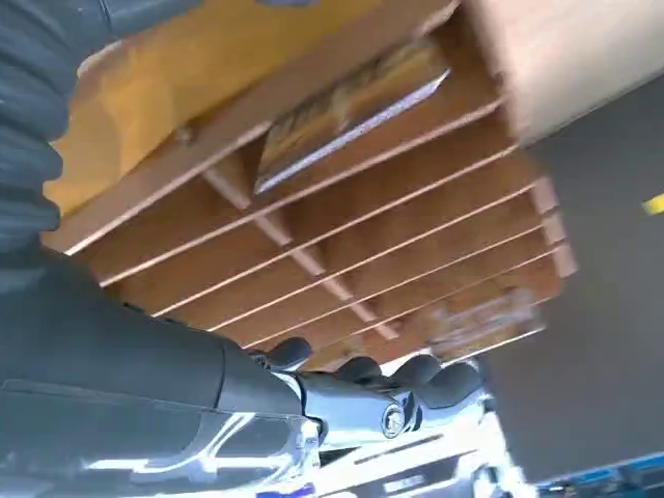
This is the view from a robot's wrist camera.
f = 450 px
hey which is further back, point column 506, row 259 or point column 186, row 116 Point column 506, row 259.
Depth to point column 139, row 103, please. 0.163 metres.
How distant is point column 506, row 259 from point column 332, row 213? 0.086 metres.
